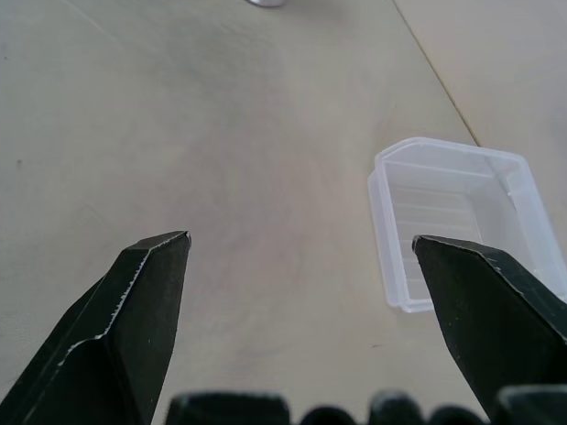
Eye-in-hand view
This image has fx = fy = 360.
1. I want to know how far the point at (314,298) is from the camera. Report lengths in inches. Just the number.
8.3
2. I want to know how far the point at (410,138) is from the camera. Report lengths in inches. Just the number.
9.2
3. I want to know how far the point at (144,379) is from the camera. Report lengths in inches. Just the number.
2.7
